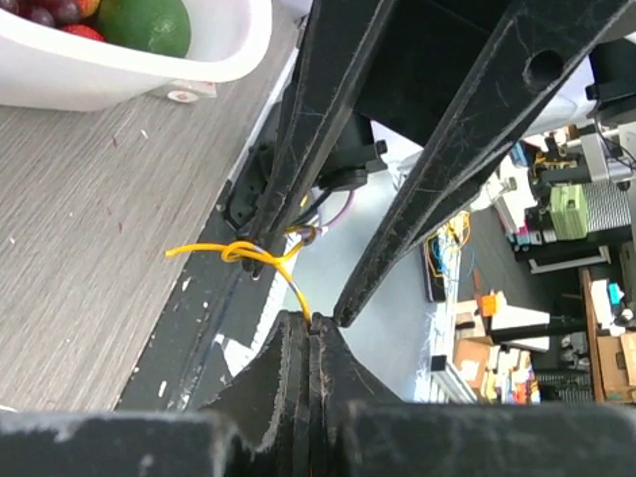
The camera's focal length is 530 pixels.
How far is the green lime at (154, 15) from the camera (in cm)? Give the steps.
Physical span ~ 6.1 cm
Edge pixels: (101, 3), (189, 23)
Span in the image = sqrt((189 - 101)**2 + (23 - 3)**2) = 90 px
Depth = focal length * physical span / span in the image = 530 * 6.1 / 90 = 35.9 cm
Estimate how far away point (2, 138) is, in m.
0.358
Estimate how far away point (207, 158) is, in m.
0.529
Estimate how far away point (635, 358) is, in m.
2.495
